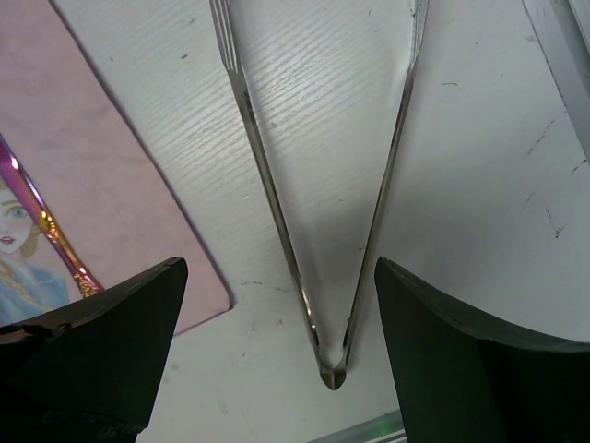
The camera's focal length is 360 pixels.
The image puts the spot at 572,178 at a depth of 22.3 centimeters.
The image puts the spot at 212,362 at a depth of 28.8 centimeters.
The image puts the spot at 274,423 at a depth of 29.6 centimeters.
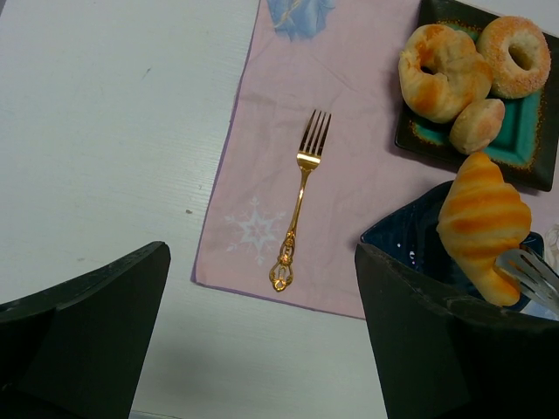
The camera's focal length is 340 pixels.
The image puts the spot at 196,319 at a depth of 35.6 centimeters.
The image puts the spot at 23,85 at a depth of 36.5 centimeters.
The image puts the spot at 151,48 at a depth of 38.6 centimeters.
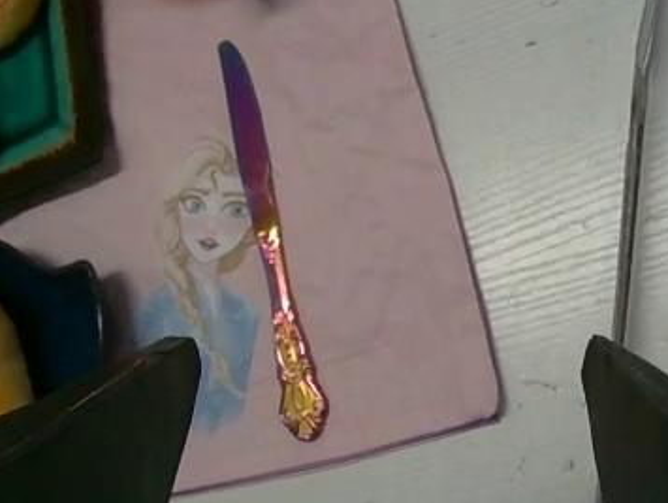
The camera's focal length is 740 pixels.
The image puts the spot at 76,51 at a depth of 46.5 centimeters.
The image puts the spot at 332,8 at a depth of 39.9 centimeters.
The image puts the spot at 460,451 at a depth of 33.4 centimeters.
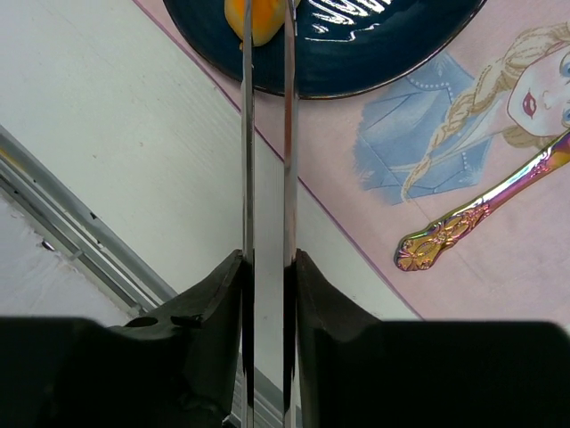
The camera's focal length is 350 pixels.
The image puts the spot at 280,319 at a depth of 27.0 centimeters.
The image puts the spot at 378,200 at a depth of 22.5 centimeters.
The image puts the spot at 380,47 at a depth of 17.1 centimeters.
